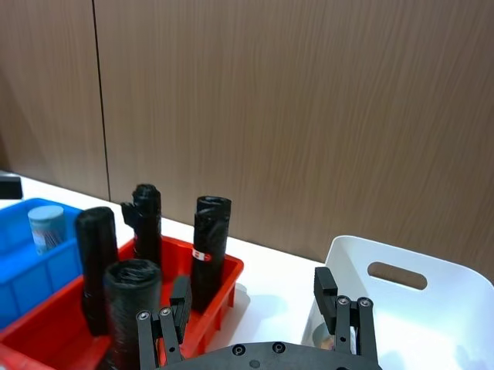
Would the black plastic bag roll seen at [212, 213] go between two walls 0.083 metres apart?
yes
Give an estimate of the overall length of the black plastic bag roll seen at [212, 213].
About 0.162 metres.
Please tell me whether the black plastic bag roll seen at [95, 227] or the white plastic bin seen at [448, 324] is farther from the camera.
The white plastic bin, I'd say.
